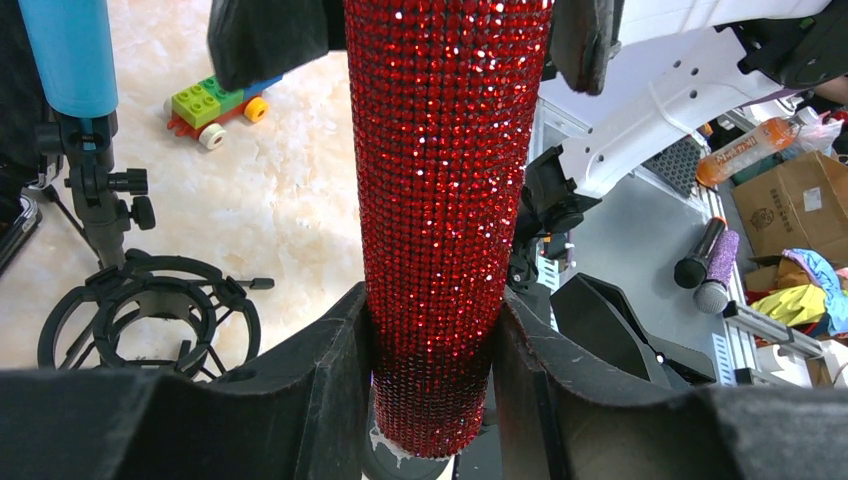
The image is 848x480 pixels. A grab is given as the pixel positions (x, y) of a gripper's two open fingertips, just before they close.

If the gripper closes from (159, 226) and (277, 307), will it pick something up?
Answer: No

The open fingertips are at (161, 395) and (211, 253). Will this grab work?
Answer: Yes

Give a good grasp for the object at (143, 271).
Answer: [[128, 396], [177, 243]]

